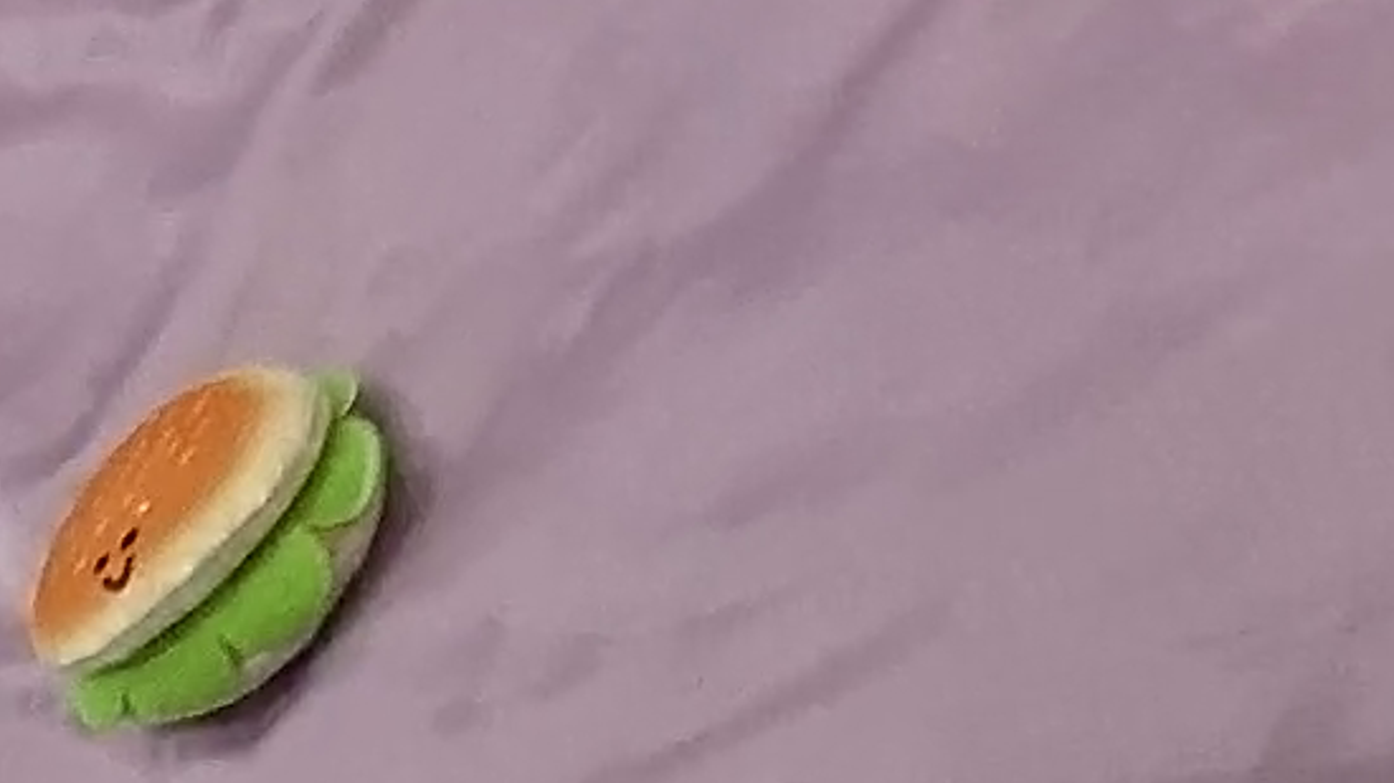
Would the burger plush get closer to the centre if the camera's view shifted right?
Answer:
no
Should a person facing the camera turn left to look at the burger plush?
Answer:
no
